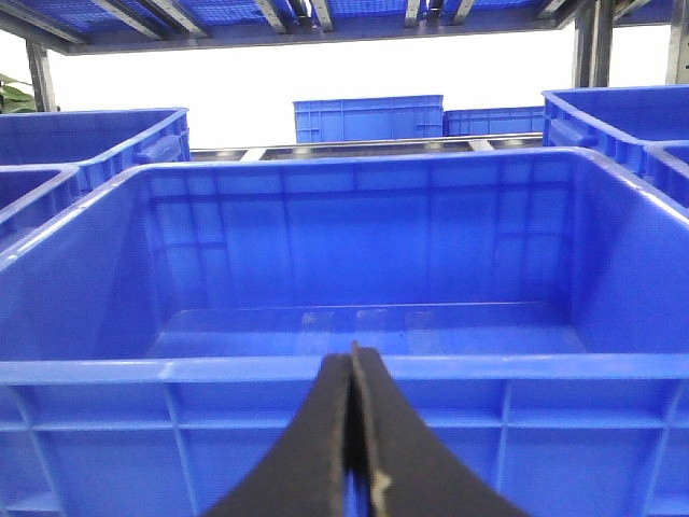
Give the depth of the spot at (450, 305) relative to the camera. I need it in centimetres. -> 53.5 cm.
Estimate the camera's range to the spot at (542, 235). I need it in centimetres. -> 50.2 cm.
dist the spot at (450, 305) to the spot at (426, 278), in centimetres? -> 3.9 cm.
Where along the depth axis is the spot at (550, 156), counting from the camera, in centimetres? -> 47.4 cm.
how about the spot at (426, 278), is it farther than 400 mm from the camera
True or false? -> True.
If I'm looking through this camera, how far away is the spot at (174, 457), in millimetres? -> 230 mm.
